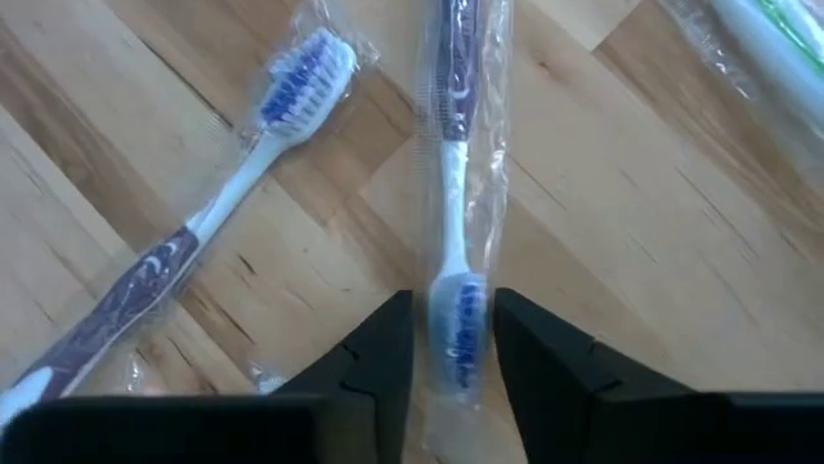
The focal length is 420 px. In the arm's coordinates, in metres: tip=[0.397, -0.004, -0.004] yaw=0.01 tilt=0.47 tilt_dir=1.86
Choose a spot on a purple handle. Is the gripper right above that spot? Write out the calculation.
Purple handle: at (458, 47)
Going straight down, the gripper lands at: (461, 302)
Offset right in the image ≈ 0.001 m
Offset up in the image ≈ 0.068 m
Image right, in the arm's axes = (cos(yaw), sin(yaw)) = (cos(0.01), sin(0.01)) = (1.000, 0.010)
Image up, in the arm's axes = (-sin(yaw), cos(yaw)) = (-0.010, 1.000)
Move = offset right × image right + offset up × image up = 0.001 × (1.000, 0.010) + 0.068 × (-0.010, 1.000) = (0.000, 0.068) m
Target = tip + move = (0.397, -0.004) + (0.000, 0.068) = (0.397, 0.064) m
Length of the move = √(0.000² + 0.068²) = 0.068 m
Lined up (within 0.02 m)? 0.068 ≥ 0.02, so no
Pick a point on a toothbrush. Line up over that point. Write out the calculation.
Toothbrush: at (310, 75)
Going straight down, the gripper lands at: (461, 302)
Offset right in the image ≈ -0.037 m
Offset up in the image ≈ 0.058 m
Image right, in the arm's axes = (cos(yaw), sin(yaw)) = (cos(0.01), sin(0.01)) = (1.000, 0.010)
Image up, in the arm's axes = (-sin(yaw), cos(yaw)) = (-0.010, 1.000)
Move = offset right × image right + offset up × image up = -0.037 × (1.000, 0.010) + 0.058 × (-0.010, 1.000) = (-0.038, 0.058) m
Target = tip + move = (0.397, -0.004) + (-0.038, 0.058) = (0.359, 0.054) m
Length of the move = √((-0.038)² + 0.058²) = 0.069 m
Lined up before the move (within 0.02 m)? 0.069 ≥ 0.02, so no
